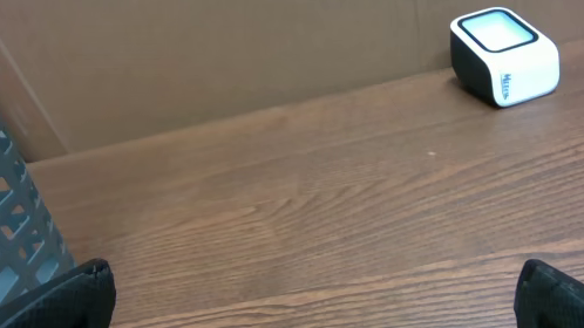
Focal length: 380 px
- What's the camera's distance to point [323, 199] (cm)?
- 39.3 centimeters
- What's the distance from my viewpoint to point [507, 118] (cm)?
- 42.8 centimeters
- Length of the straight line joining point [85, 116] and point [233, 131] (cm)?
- 27.2 centimeters
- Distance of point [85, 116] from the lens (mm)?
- 651 millimeters
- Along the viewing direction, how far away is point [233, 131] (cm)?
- 58.1 centimeters
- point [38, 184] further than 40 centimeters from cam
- Yes
